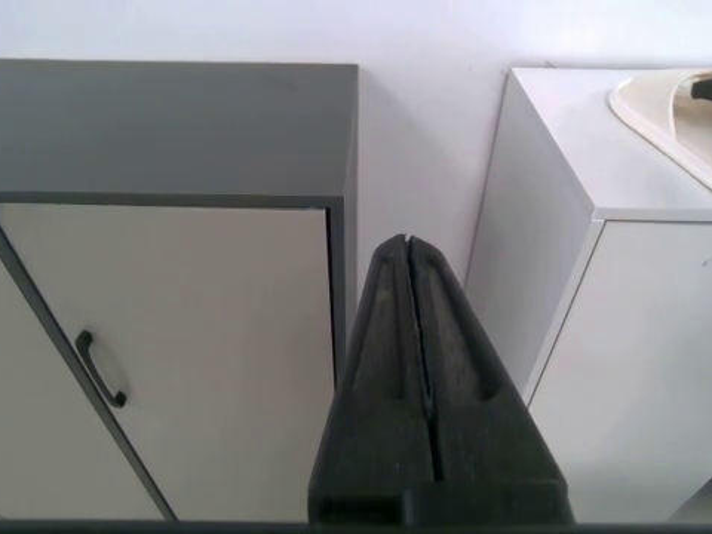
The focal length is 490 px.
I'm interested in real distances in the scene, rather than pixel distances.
[request] how far between the spot at pixel (x=200, y=218) and the spot at pixel (x=502, y=258)
[reply] 319 mm
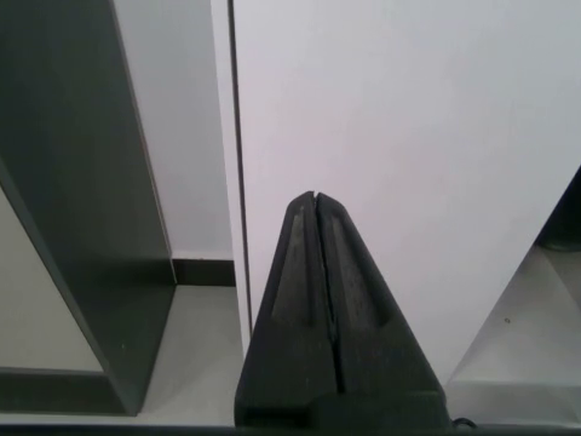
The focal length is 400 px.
[request] how far between the spot at pixel (x=265, y=141) and the spot at pixel (x=456, y=242)
[reply] 174 mm
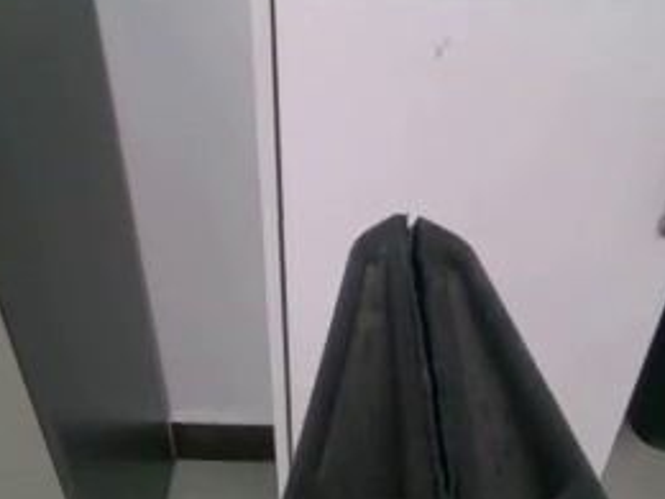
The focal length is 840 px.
[request] how far between the spot at pixel (x=551, y=29) and the spot at pixel (x=581, y=349)
[reply] 221 mm
